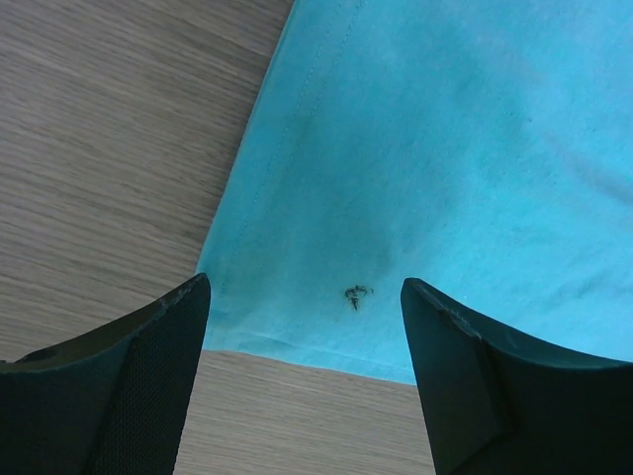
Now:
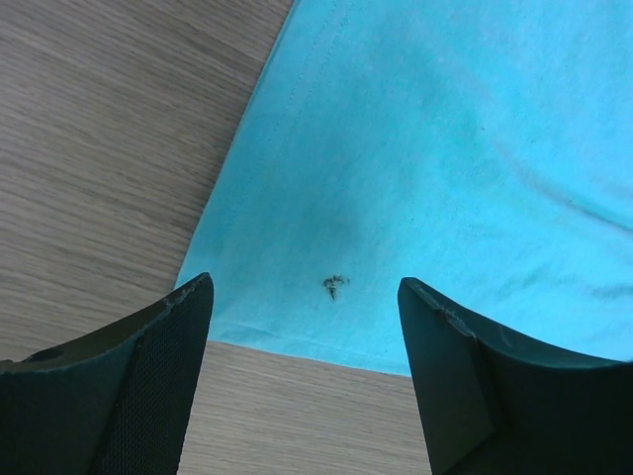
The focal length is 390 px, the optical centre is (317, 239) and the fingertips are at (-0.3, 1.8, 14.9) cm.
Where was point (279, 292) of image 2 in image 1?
[297, 303]
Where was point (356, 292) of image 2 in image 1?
[381, 302]
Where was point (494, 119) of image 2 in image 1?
[545, 106]
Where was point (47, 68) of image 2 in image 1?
[45, 80]
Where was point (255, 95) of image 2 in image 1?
[262, 94]
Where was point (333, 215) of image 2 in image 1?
[354, 221]
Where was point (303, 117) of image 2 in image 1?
[316, 116]
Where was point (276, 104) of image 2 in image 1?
[285, 103]
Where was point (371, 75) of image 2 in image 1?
[394, 64]
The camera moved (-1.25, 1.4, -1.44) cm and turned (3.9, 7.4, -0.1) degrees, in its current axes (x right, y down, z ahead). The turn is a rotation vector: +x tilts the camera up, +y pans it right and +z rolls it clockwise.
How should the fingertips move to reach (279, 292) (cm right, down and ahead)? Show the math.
Match in image 1: (297, 303)
Lens distortion: small
With the camera's turn undone = (297, 303) rotated by (-3.9, -7.4, 0.1) degrees = (245, 332)
Parallax in y = 332 - 292 = 40 px
Pixels from centre = 332 - 239 = 93 px
Depth = (focal length * move down - pixels from centre * move ahead) / parallax = (390 * 1.4 - 93 * (-1.44)) / 40 = (546 - (-133.92)) / 40 = 679.92 / 40 = 17.0 cm
Right of the camera = (x - centre x) * depth / focal length = (279 - 317) * 17.0 / 390 = -1.7 cm
Down from the camera = (y - centre y) * depth / focal length = (292 - 239) * 17.0 / 390 = 2.3 cm
From the fingertips = (right, down, depth) - fingertips = (-1.7, 2.3, 17.0) - (-0.3, 1.8, 14.9) = (-1.4, 0.5, 2.1) cm
If I closed now, would that point be between the fingertips? no
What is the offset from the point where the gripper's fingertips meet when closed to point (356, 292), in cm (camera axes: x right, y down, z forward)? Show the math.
Match in image 1: (381, 302)
Lens distortion: small
With the camera's turn undone = (381, 302) rotated by (-3.9, -7.4, 0.1) degrees = (330, 329)
Parallax in y = 329 - 292 = 37 px
Pixels from centre = 329 - 239 = 90 px
Depth = (focal length * move down - pixels from centre * move ahead) / parallax = (390 * 1.4 - 90 * (-1.44)) / 37 = (546 - (-129.6)) / 37 = 675.6 / 37 = 18.3 cm
Right of the camera = (x - centre x) * depth / focal length = (356 - 317) * 18.3 / 390 = 1.8 cm
Down from the camera = (y - centre y) * depth / focal length = (292 - 239) * 18.3 / 390 = 2.5 cm
From the fingertips = (right, down, depth) - fingertips = (1.8, 2.5, 18.3) - (-0.3, 1.8, 14.9) = (2.1, 0.7, 3.4) cm
If I closed now, would that point be between the fingertips? no
